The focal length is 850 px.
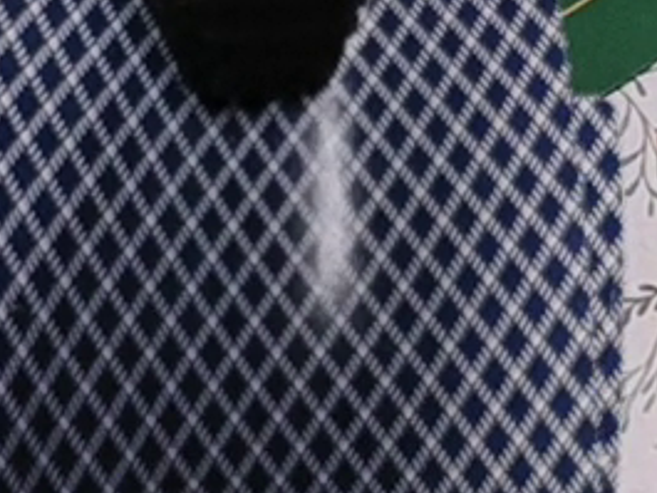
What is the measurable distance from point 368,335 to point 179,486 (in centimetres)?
2.1

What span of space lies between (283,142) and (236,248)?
10mm

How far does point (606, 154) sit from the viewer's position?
76mm

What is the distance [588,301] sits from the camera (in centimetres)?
7.4

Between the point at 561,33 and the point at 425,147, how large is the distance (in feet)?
0.057

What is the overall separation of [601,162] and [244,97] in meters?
0.033

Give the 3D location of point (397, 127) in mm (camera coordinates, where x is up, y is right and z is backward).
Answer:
(11, 6, -75)

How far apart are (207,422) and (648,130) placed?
0.762 ft

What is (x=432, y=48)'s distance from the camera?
0.076m

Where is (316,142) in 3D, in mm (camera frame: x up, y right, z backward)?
(9, -1, -75)

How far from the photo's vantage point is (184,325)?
2.82 inches

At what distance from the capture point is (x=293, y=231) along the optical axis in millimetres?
74

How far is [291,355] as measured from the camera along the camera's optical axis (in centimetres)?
7.3

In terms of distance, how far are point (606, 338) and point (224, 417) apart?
0.034 m

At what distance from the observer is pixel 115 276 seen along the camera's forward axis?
2.78 inches

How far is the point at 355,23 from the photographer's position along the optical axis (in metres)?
0.076

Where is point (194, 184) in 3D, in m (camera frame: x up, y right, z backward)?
(0.005, -0.012, -0.073)

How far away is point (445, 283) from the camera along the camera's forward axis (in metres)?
0.074
